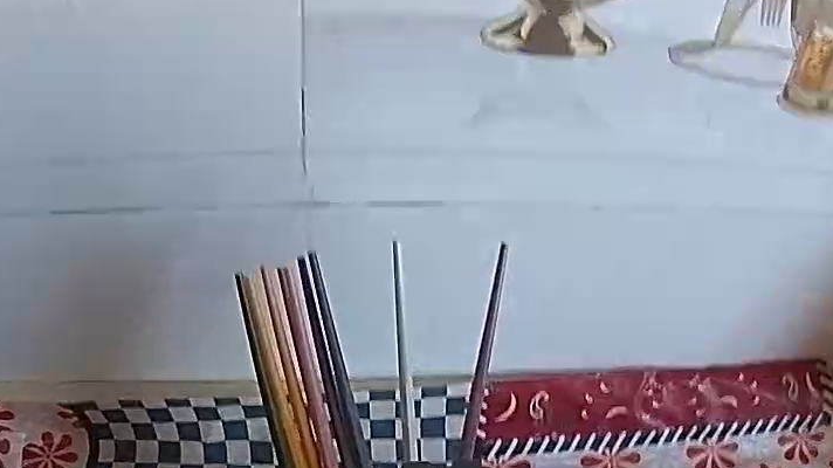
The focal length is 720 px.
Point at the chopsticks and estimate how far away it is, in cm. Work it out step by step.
Pixel: (315, 414)
Edge pixels: (269, 427), (355, 404)
Size in the image = √((355 − 269)² + (427 − 404)²) = 89 px
Physical size ≈ 3.4 cm
Distance = focal length × physical size ÷ size in the image = 720 × 3.4 ÷ 89 = 27.5 cm
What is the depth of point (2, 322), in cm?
35.0
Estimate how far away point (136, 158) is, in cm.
29.3
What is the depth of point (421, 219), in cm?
33.9
